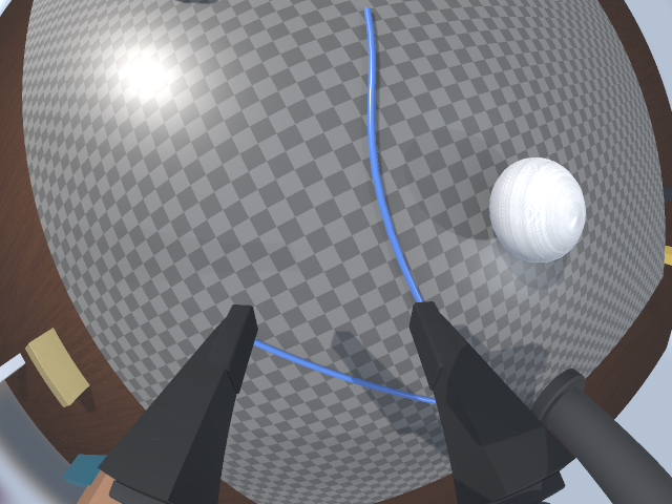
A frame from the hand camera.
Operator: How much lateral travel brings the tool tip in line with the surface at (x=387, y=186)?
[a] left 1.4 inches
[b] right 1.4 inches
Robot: b
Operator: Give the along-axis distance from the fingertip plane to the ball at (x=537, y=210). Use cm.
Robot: 1.5 centimeters
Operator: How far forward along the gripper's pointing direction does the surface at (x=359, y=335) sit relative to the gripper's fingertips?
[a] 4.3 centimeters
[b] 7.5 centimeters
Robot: a
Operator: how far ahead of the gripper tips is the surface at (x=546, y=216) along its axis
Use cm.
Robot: 1.1 centimeters
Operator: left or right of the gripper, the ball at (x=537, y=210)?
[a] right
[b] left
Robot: a
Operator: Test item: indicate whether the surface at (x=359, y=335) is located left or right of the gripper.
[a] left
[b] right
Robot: b
